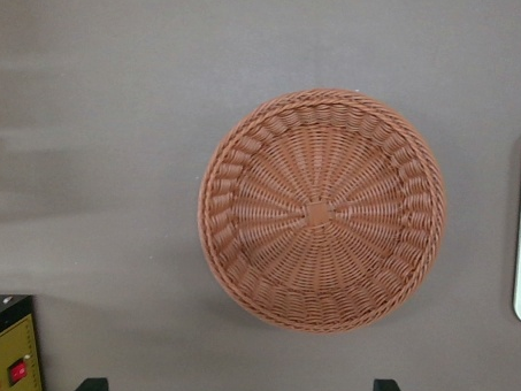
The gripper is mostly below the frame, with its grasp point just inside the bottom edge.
**Question:** What's the forward offset of the round reddish-brown woven basket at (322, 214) from the fingertips along the tool axis in centimetres? No need to be exact. Number only.
**Answer:** 42

**Question:** From the jaws, how far left or right is the round reddish-brown woven basket in centimetres? No need to be exact. Number only. Use signs: + is right.
**Answer:** 7

**Question:** Where is the round reddish-brown woven basket vertically relative to where my hand is pointing, in the wrist camera image in centimetres? No need to be exact. Number only. Positive means down.
**Answer:** -2

